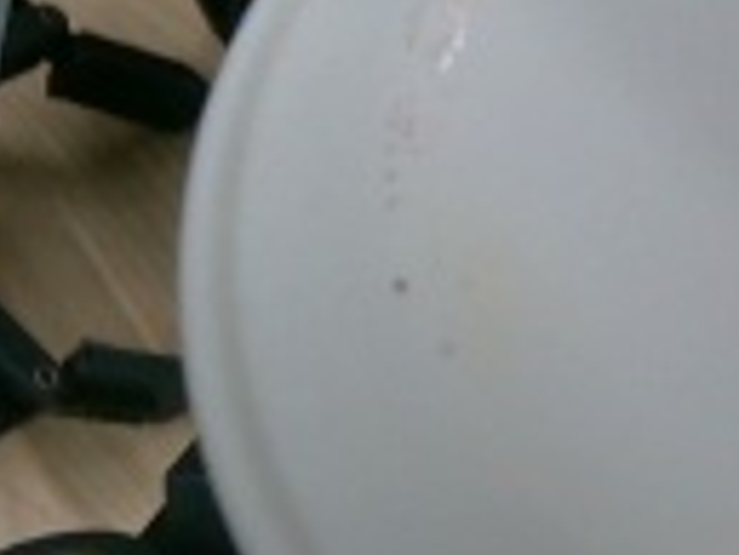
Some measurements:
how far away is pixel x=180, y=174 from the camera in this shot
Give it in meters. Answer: 0.39
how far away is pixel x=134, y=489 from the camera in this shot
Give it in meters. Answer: 0.34
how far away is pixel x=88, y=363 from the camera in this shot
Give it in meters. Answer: 0.31
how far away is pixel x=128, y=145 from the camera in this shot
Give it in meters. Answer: 0.40
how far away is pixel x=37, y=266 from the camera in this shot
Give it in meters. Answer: 0.38
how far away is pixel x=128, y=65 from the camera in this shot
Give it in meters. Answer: 0.37
